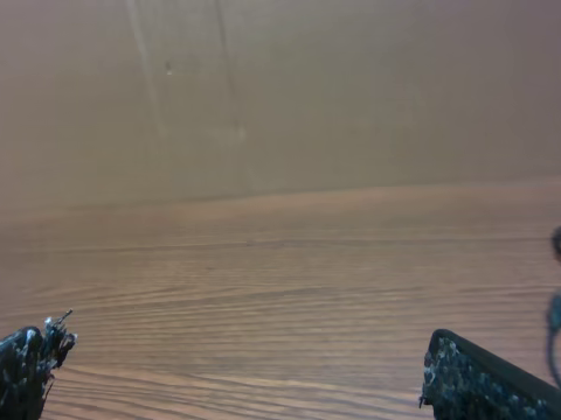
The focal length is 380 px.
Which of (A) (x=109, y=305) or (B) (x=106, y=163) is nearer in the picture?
(A) (x=109, y=305)

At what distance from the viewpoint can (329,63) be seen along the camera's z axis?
55.6 cm

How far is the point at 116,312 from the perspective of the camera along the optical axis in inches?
16.27

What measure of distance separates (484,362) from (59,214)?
0.790m

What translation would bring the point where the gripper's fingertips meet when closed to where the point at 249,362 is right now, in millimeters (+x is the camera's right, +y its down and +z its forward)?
(-18, 99, 236)

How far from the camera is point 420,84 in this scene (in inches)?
21.82

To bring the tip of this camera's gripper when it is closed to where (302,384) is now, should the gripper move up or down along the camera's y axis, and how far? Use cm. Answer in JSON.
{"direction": "down", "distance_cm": 10.5}

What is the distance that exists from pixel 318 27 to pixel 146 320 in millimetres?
447

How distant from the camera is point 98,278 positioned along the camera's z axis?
1.578ft

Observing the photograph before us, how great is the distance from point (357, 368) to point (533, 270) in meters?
0.215

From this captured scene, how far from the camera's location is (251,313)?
0.387 meters

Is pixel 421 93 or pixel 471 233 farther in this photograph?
pixel 421 93

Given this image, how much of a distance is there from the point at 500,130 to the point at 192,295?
48.3 cm

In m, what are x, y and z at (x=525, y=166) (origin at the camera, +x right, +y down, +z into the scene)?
(0.353, -0.064, 0.584)

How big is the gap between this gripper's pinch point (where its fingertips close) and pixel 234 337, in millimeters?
280

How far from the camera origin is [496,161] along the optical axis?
1.923ft

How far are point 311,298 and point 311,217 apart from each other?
0.590ft

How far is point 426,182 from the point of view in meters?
0.609

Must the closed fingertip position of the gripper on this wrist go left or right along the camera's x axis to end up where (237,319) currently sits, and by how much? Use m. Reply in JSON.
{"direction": "left", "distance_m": 0.034}

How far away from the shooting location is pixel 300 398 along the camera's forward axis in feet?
0.962

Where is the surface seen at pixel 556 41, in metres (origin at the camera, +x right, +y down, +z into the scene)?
(0.348, -0.214, 0.512)

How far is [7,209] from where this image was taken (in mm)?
754

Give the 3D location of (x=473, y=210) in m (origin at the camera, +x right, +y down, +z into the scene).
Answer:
(0.249, 0.001, 0.516)

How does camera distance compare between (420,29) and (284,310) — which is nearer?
(284,310)

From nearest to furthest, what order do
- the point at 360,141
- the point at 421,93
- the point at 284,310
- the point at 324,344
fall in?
the point at 324,344, the point at 284,310, the point at 421,93, the point at 360,141

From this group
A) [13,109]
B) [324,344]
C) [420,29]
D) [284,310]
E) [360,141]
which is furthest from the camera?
[13,109]

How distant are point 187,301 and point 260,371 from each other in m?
0.133
